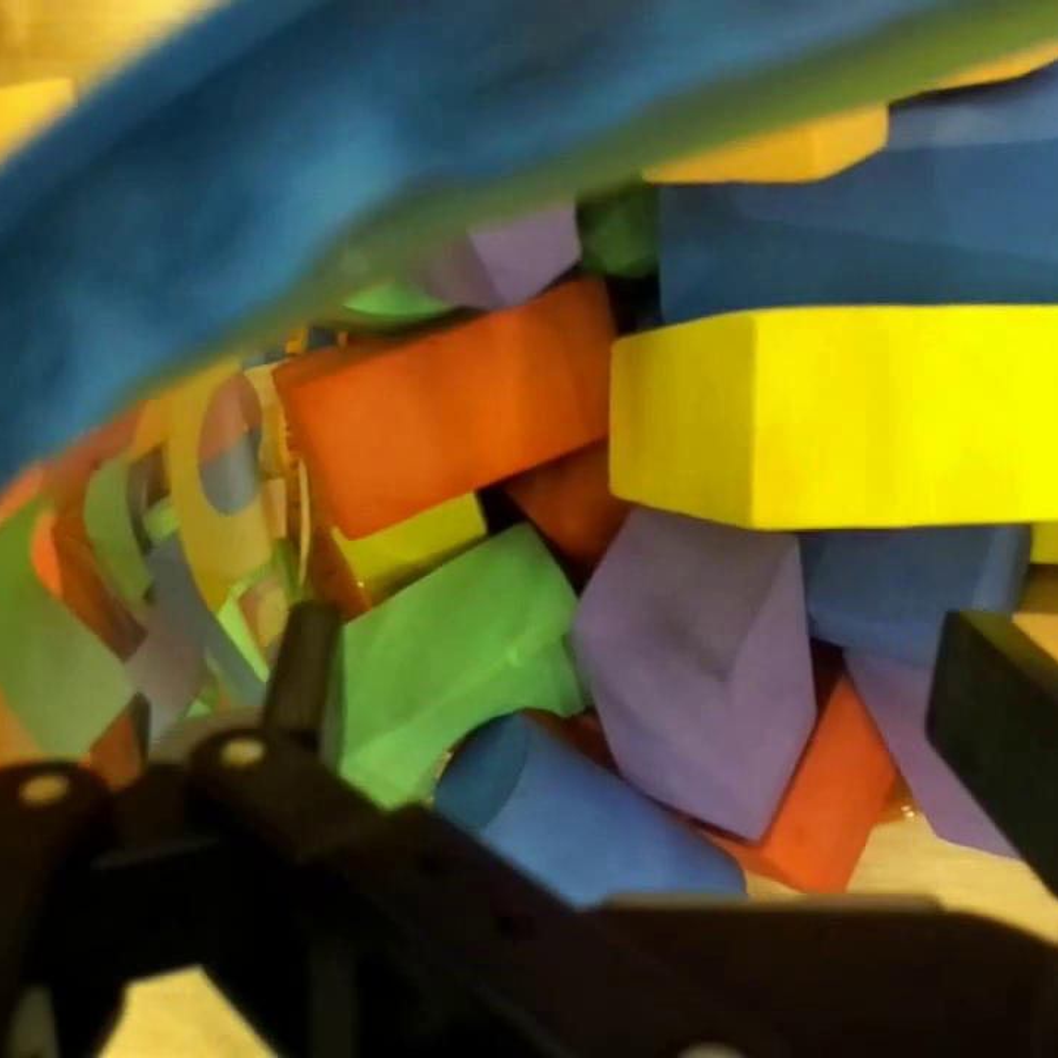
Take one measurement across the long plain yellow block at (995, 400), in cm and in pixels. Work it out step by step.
Actual size ~ 3.7 cm
Opposite edges: (995, 307), (997, 524)
Size in pixels = sqrt((997 - 995)**2 + (524 - 307)**2) = 217 px
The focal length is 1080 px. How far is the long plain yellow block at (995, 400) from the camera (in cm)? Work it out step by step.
Distance from the camera = focal length * actual size / size in pixels = 1080 * 3.7 / 217 = 18.4 cm
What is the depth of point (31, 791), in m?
0.103
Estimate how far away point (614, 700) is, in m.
0.247
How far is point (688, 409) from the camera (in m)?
0.203
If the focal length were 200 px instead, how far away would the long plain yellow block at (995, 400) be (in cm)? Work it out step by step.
Distance from the camera = focal length * actual size / size in pixels = 200 * 3.7 / 217 = 3.4 cm
